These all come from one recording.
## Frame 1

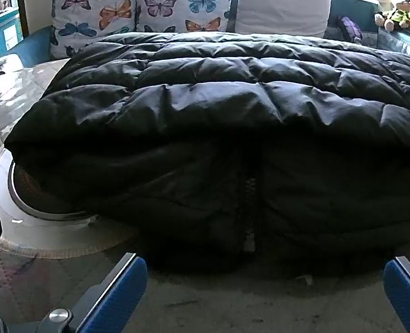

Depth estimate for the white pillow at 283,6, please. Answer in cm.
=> 122.7 centimeters.
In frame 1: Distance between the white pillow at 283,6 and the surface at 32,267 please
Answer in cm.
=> 147.1 centimeters.
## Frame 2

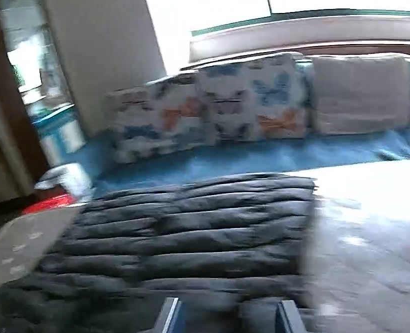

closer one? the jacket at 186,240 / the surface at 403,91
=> The jacket at 186,240.
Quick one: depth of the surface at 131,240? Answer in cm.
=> 37.5 centimeters.
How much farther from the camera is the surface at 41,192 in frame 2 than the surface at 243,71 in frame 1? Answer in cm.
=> 101.6 centimeters.
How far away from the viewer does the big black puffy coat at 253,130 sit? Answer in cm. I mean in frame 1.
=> 14.8 centimeters.
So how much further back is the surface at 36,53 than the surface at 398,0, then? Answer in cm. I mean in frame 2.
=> 85.6 centimeters.
